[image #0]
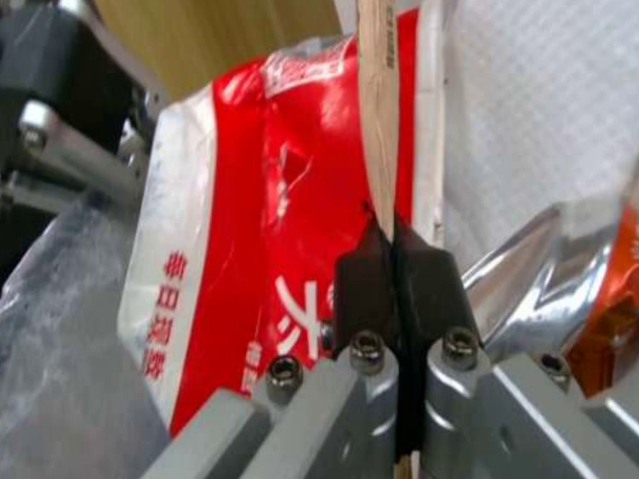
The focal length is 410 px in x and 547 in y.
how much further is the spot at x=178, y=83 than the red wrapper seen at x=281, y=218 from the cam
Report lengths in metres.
Roughly 0.268 m
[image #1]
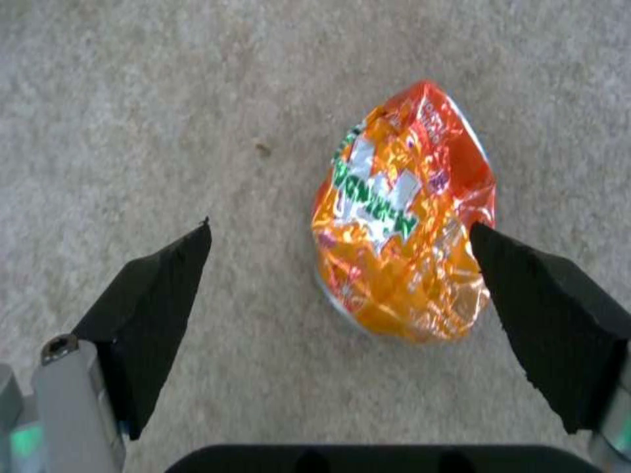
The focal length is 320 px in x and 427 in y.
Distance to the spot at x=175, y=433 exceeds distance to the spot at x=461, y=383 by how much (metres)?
Roughly 0.028 m
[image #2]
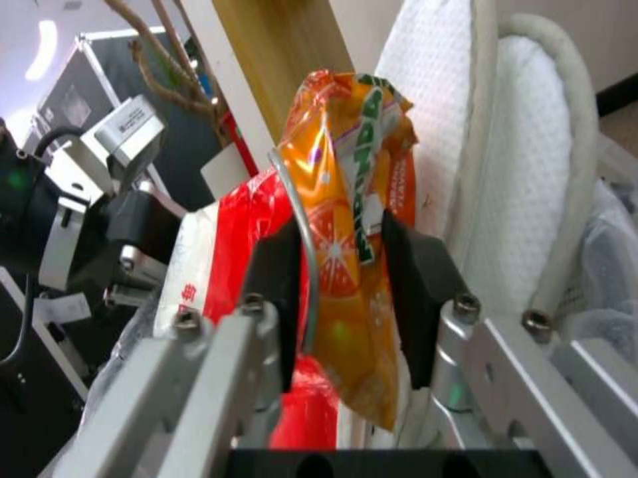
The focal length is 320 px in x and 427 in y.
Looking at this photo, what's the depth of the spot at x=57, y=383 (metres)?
Roughly 1.398 m
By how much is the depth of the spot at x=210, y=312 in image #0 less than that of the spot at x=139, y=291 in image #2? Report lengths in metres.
0.062 m
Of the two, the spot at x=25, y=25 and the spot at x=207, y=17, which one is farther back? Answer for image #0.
The spot at x=207, y=17
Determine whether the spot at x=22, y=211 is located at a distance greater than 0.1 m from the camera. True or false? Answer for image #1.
True
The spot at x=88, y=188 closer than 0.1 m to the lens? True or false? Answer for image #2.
False
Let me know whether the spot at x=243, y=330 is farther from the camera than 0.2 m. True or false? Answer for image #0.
False
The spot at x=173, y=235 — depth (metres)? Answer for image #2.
Roughly 0.197 m
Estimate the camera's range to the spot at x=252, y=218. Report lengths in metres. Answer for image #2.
Roughly 0.192 m
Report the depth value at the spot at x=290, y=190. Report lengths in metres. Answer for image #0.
Roughly 0.151 m
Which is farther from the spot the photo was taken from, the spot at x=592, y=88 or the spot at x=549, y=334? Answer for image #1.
The spot at x=592, y=88
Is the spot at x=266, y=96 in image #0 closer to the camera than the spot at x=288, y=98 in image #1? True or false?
True
